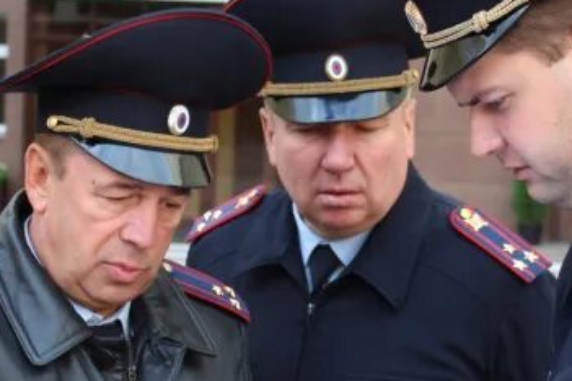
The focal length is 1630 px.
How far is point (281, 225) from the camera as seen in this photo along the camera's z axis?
3575 mm

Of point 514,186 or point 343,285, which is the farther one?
point 514,186

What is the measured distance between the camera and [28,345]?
2.54 meters

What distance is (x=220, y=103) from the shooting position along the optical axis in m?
2.84

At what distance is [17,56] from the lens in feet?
65.0

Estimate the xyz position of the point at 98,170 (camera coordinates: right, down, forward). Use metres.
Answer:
(-0.30, -0.03, 2.64)

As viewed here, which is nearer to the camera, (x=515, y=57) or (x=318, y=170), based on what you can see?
(x=515, y=57)

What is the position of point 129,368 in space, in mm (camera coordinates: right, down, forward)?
(-255, 291, 2665)

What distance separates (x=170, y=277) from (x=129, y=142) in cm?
31

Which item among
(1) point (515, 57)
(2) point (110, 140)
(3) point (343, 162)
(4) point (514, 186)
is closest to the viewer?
(1) point (515, 57)

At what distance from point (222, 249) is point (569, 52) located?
1.63 metres

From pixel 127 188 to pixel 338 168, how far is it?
801 millimetres

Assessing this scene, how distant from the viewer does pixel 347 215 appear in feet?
11.1

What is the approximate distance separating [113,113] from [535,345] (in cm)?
113

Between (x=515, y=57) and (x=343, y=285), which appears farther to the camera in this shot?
(x=343, y=285)

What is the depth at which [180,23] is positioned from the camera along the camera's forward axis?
268 centimetres

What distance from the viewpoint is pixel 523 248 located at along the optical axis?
3.53 meters

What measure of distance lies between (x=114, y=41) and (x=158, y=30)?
80 mm

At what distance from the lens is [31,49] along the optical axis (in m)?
19.8

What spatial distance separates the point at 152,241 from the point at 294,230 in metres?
0.95

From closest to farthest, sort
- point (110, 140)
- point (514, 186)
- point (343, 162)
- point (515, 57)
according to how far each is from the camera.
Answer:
point (515, 57) < point (110, 140) < point (343, 162) < point (514, 186)

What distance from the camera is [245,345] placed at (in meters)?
2.90

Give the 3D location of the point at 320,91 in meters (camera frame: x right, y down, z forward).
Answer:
(0.07, -0.21, 3.43)
